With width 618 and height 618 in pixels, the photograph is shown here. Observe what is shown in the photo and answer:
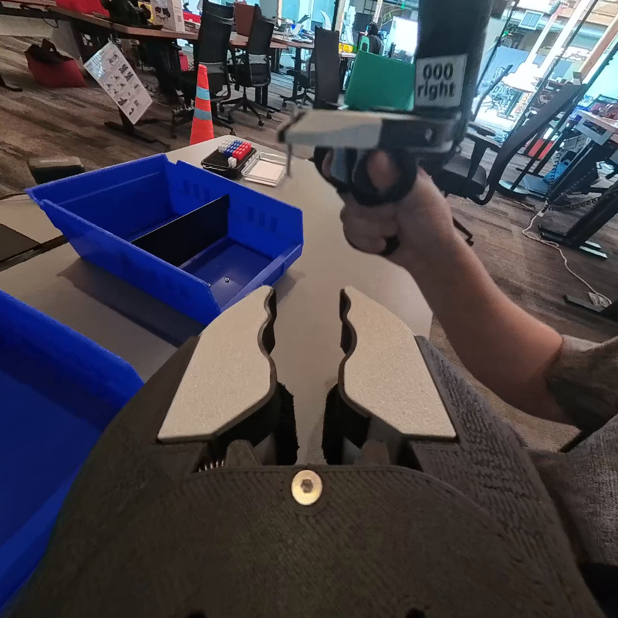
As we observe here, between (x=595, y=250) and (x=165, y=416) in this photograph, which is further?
(x=595, y=250)

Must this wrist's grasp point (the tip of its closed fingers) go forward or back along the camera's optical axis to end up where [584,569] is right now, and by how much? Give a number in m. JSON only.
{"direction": "forward", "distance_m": 0.035}

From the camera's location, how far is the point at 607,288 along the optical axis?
207.0 cm

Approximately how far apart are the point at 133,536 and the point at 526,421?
157.3cm

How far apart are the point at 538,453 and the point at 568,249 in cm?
315.7

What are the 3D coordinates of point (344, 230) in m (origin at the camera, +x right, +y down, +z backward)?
(0.034, -0.074, -0.243)

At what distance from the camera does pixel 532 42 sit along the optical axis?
13.955 feet

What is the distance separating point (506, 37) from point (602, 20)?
1.22m

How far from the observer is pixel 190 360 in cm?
8.3

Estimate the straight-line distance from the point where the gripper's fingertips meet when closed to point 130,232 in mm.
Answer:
454

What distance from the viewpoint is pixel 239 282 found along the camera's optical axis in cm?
41.8

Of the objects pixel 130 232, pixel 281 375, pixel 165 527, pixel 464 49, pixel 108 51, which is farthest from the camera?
pixel 108 51

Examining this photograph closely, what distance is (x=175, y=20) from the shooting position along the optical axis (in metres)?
2.16

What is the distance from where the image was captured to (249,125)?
3358 mm

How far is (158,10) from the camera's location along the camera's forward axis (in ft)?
7.11

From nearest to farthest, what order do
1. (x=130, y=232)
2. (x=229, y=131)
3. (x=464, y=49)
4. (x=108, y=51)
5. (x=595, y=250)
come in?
(x=464, y=49), (x=130, y=232), (x=108, y=51), (x=595, y=250), (x=229, y=131)

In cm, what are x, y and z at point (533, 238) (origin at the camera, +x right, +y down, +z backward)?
(215.1, -67.8, -248.8)

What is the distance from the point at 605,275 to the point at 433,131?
3.21 metres

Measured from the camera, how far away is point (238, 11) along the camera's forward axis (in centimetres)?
318.5

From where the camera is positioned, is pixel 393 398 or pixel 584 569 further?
pixel 584 569

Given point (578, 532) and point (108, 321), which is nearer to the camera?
point (578, 532)

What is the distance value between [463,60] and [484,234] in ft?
8.83

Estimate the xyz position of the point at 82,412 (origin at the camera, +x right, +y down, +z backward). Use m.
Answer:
(-0.225, 0.102, -0.257)

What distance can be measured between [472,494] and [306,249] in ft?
1.60

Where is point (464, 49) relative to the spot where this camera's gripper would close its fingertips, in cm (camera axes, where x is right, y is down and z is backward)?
(10.8, -16.9, -3.5)

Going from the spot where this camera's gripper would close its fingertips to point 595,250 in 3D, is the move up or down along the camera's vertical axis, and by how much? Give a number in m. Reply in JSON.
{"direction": "up", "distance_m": 0.541}

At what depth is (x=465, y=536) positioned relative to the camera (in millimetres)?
43
